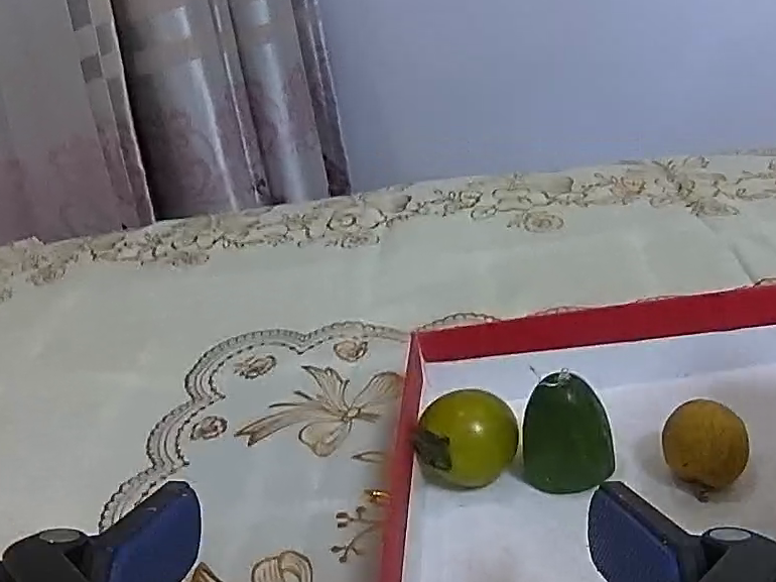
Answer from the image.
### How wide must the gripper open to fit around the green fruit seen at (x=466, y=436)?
1.4 inches.

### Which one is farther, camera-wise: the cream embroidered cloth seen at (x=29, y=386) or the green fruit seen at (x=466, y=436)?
The cream embroidered cloth.

